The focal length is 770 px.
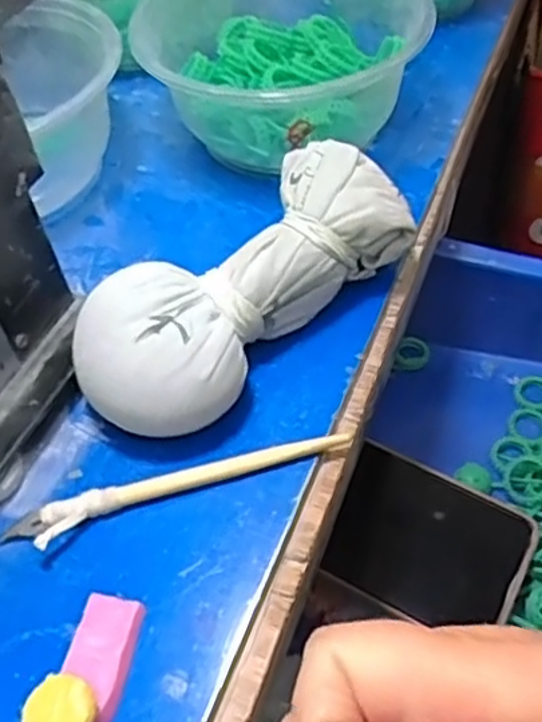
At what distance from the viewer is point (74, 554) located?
25.4cm

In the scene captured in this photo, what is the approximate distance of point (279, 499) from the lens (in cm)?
25.8

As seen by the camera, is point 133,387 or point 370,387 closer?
point 133,387

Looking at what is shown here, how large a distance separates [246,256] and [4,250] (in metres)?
0.08

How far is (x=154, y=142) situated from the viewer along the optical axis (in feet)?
1.30

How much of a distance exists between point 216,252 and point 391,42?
0.13 m

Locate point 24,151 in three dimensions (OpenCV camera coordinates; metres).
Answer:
(-0.079, -0.068, 0.252)

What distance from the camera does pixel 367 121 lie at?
1.159ft

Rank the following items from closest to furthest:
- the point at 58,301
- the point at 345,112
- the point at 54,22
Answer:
the point at 58,301, the point at 345,112, the point at 54,22

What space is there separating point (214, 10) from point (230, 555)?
11.23 inches

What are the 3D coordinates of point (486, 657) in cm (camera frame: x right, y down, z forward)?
(4.7, 6.5, 16.6)

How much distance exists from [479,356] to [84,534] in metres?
0.28

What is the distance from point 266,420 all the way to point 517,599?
0.604ft

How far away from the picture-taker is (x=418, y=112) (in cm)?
38.8

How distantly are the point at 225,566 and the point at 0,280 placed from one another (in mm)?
121

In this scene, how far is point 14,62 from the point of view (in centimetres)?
39.3

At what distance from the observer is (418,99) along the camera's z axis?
39.3 cm

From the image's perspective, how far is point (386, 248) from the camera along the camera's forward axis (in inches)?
11.79

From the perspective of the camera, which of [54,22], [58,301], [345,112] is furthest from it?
[54,22]

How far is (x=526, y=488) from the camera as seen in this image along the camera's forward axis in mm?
402

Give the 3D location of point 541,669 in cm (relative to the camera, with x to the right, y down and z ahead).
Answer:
(5.7, 6.5, 16.1)

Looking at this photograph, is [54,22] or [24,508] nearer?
[24,508]

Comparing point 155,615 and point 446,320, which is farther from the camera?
point 446,320
